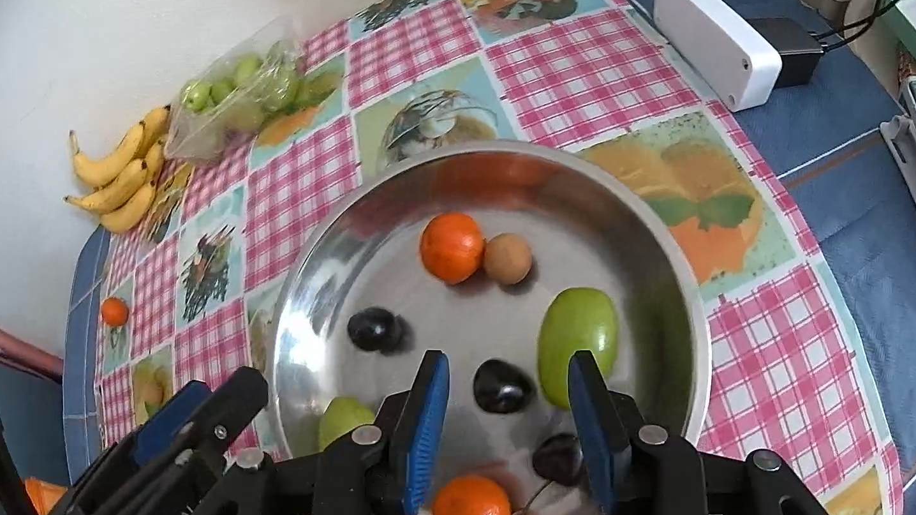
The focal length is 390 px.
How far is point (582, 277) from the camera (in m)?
0.203
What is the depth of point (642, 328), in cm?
18.2
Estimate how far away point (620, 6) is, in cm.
27.3
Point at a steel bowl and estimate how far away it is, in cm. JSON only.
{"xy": [654, 313], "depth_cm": 17.7}
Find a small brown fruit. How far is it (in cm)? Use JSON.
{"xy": [508, 258], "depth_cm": 19.7}
